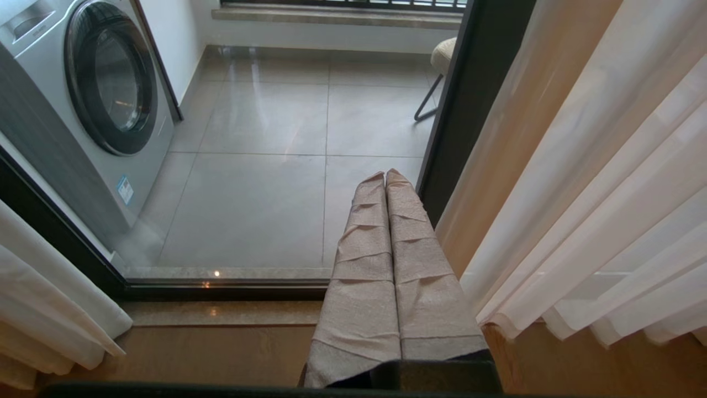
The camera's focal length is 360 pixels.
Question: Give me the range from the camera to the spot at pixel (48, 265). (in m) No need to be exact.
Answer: It's roughly 0.80 m from the lens.

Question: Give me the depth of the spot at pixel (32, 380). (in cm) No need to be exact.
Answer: Roughly 99 cm from the viewpoint.

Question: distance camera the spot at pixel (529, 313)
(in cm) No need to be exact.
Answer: 107 cm or so.

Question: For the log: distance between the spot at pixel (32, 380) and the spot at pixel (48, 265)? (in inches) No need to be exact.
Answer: Best guess: 18 in.

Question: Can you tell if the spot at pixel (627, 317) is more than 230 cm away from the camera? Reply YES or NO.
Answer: NO

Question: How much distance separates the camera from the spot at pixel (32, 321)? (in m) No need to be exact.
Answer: That's 0.82 m.

